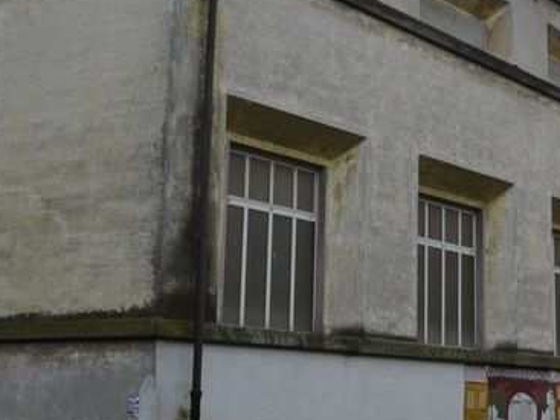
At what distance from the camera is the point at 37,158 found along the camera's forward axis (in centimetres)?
1424

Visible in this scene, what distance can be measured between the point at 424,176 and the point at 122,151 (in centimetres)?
567

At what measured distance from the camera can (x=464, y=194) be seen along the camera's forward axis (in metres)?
18.4

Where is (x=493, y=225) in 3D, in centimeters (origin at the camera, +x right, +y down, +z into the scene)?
(334, 24, 1868)

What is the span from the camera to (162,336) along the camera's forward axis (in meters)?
12.4

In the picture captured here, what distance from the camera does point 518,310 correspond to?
61.4 ft

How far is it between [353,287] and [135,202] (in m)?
3.62

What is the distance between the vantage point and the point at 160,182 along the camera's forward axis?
12.8 m

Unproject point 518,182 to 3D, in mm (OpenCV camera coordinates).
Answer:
(3755, -433, 18815)

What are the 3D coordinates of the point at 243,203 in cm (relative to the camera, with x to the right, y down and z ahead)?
(-44, -8, 1473)

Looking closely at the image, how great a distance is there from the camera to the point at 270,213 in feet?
49.5

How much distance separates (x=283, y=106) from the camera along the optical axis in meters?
14.4

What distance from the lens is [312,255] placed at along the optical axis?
50.9 feet

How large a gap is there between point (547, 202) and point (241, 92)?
759 cm

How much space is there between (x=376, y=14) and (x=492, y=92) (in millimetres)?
3234

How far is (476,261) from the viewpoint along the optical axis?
735 inches

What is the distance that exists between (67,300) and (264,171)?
3055 mm

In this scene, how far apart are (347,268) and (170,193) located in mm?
3439
